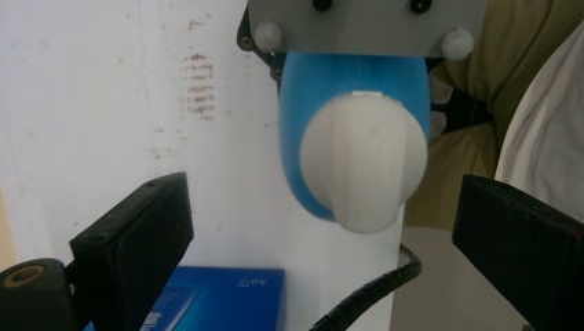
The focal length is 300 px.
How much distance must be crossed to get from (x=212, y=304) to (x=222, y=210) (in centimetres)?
10.6

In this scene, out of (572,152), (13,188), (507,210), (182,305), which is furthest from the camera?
(13,188)

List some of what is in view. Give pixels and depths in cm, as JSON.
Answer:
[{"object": "white cap", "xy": [361, 162], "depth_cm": 7.0}]

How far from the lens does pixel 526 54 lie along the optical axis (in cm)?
38.5

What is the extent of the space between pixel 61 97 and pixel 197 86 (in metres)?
0.165

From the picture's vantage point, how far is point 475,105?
1.659ft

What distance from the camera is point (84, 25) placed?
12.74 inches

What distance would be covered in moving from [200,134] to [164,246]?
0.924 ft

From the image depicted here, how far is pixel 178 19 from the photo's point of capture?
1.038 feet

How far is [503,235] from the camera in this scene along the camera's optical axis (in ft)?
0.251

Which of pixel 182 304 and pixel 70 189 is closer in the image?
pixel 182 304

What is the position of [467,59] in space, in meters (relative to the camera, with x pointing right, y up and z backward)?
(0.245, 0.148, -0.415)

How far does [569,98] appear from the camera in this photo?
0.356m

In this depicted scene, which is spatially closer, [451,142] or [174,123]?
[174,123]

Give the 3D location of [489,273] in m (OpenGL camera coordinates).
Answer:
(0.055, -0.030, -0.082)

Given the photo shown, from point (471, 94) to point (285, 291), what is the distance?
15.57 inches

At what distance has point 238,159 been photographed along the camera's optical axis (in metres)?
0.351

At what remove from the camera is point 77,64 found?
1.098ft
